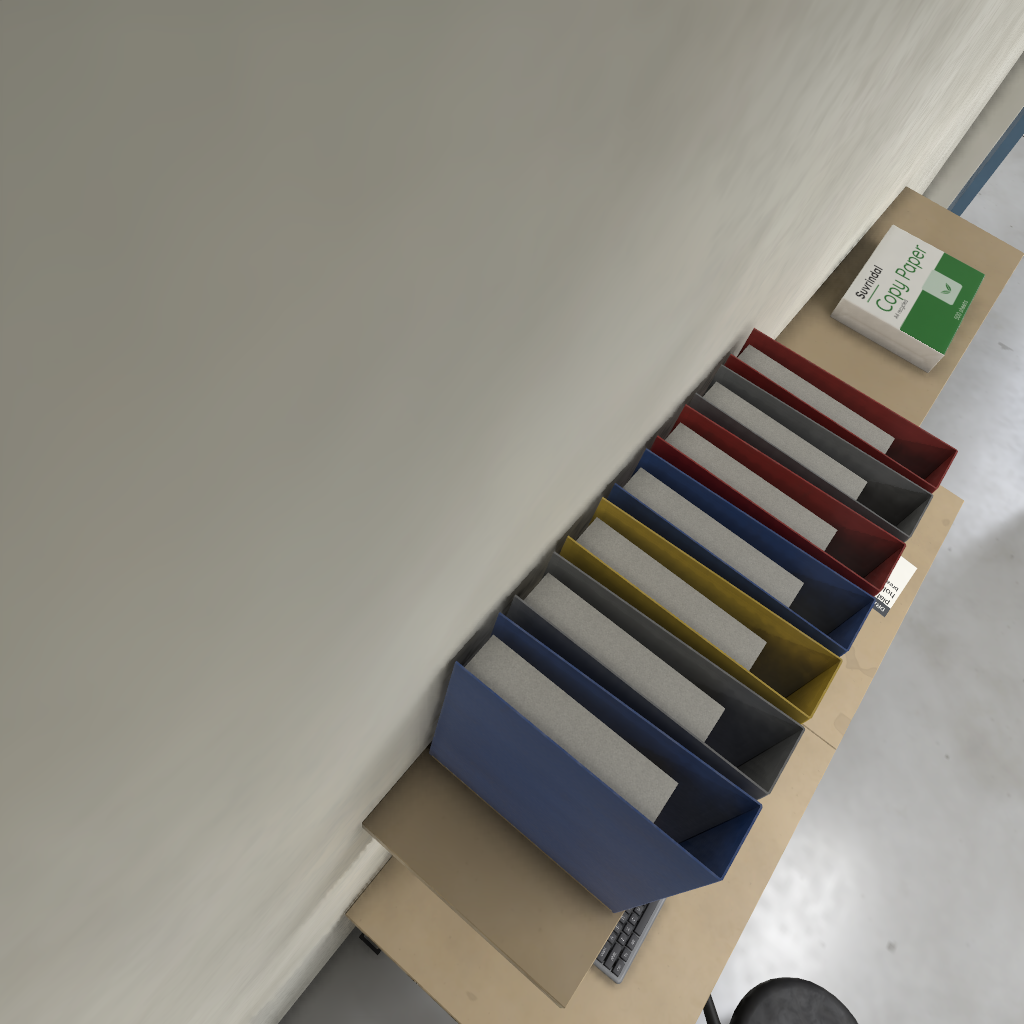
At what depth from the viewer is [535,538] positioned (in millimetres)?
686

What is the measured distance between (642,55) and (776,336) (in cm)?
127.4

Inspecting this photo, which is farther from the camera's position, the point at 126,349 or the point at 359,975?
the point at 359,975

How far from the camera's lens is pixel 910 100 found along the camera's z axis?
0.927m

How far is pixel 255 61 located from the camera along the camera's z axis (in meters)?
0.142

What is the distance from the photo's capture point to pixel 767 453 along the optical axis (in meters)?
0.906

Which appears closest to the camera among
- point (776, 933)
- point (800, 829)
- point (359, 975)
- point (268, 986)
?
point (268, 986)

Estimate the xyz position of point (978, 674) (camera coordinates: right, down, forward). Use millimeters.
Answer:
(1726, 601, 2887)

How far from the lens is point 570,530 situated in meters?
0.830

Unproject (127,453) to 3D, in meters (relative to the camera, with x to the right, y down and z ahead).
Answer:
(-0.088, -0.013, 0.179)

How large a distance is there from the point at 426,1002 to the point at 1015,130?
10.811 ft

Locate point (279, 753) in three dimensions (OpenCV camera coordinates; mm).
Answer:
(-131, 136, 440)

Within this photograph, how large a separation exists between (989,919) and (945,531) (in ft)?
4.125

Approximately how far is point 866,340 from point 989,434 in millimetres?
2545

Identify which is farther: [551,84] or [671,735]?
[671,735]

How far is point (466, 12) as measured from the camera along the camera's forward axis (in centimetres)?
18.1

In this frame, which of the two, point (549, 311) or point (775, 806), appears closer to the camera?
point (549, 311)

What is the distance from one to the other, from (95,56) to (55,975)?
404 mm

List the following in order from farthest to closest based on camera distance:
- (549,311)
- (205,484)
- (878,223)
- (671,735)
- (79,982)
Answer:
(878,223), (671,735), (79,982), (549,311), (205,484)

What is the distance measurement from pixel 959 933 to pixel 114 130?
9.867 feet

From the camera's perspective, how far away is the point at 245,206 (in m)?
0.162

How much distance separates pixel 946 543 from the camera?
10.454 feet

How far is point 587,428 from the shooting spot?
578 millimetres
